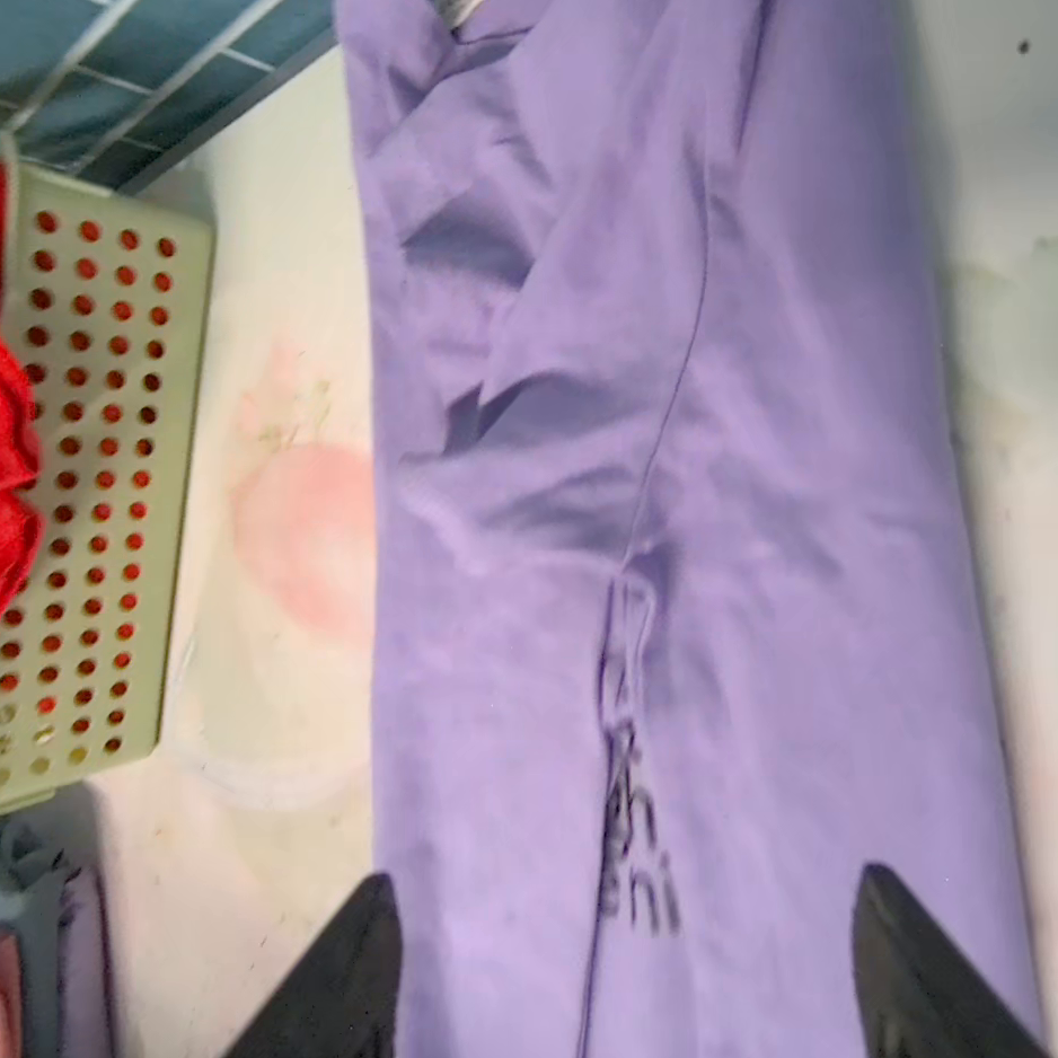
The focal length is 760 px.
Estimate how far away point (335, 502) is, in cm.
30.7
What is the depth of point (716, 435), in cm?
20.0
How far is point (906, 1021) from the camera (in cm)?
7.5
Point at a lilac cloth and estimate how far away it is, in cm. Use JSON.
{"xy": [682, 698], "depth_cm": 20.5}
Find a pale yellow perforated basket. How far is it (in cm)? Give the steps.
Position in the image: (104, 261)
Edge pixels: (26, 804), (55, 174)
Size in the image = √((55 - 26)² + (804 - 174)²) = 631 px
True size ≈ 27.1 cm
Depth = focal length × true size / size in the image = 760 × 27.1 / 631 = 32.6 cm
